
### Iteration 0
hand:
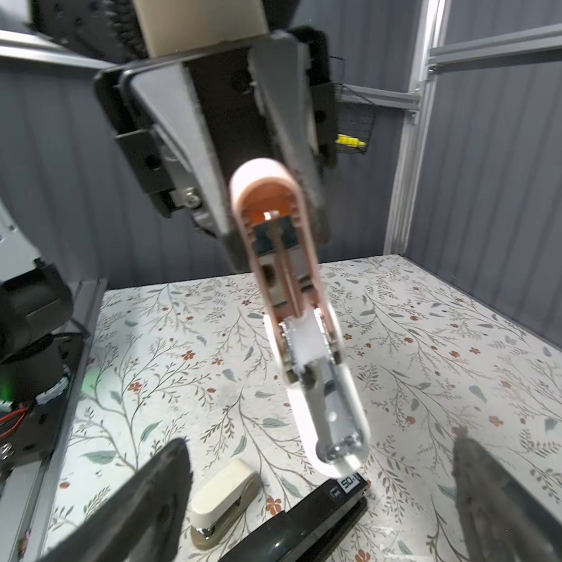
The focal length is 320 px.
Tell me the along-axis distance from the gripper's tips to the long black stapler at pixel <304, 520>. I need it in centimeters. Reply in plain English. That'd be 7.4 centimetres.
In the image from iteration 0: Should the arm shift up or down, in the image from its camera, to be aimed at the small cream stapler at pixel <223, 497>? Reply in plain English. Down, toward the small cream stapler at pixel <223, 497>.

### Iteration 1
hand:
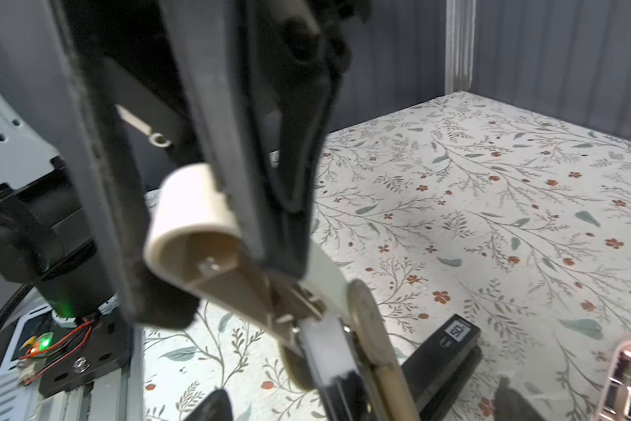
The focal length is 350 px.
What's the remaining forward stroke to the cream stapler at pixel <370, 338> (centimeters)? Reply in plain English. 1.6 centimetres from the fingertips.
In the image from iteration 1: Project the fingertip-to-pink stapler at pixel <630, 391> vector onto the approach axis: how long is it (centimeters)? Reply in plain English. 7.8 centimetres more.
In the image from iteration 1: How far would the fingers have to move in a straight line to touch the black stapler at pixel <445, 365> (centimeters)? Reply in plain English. Something like 16.1 centimetres.

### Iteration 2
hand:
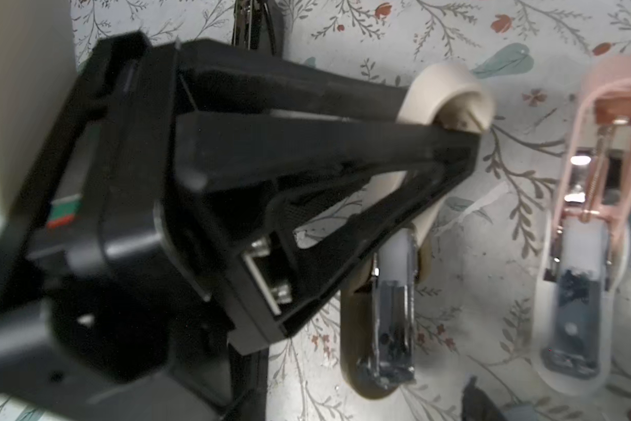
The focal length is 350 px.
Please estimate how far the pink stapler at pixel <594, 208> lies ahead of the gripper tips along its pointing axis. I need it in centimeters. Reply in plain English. Roughly 5.3 centimetres.
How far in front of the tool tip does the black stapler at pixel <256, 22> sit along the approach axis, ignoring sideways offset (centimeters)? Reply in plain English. Around 20.0 centimetres forward.
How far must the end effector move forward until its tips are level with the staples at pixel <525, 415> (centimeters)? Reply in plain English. Approx. 2.7 centimetres.
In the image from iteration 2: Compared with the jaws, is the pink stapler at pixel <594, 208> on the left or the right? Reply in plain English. Right, I think.
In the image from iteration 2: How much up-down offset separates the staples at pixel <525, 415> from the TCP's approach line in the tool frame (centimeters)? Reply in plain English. 4.3 centimetres down.
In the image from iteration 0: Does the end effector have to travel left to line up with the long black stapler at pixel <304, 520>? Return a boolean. true
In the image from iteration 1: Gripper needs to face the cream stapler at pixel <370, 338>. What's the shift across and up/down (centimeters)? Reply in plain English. I'd say 0.3 centimetres right and 0.8 centimetres up.
